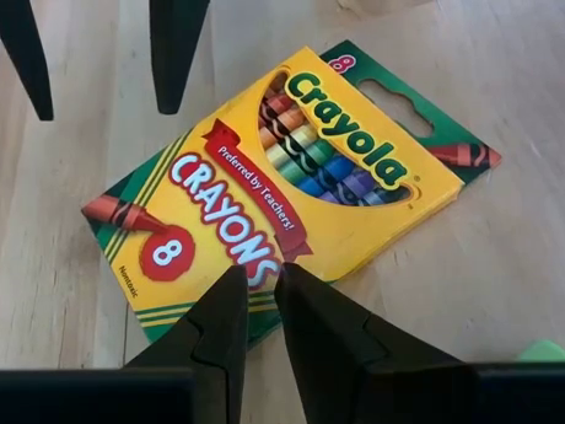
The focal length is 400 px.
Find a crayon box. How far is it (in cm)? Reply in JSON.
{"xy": [297, 180], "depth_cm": 12.4}
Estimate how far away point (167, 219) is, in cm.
12.9
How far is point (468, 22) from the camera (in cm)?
13.9
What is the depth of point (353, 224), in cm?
11.6
